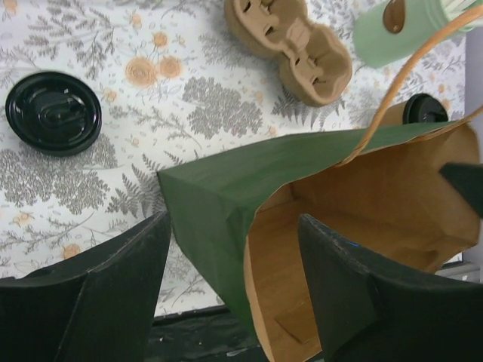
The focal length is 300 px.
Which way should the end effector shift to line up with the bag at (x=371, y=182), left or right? right
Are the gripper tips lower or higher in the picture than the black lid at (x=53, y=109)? lower
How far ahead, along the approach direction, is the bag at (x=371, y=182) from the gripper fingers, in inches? 4.9 inches
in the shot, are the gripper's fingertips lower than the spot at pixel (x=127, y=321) no
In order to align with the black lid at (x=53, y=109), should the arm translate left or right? left
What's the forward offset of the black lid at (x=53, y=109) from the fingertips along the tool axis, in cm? 19.1 centimetres
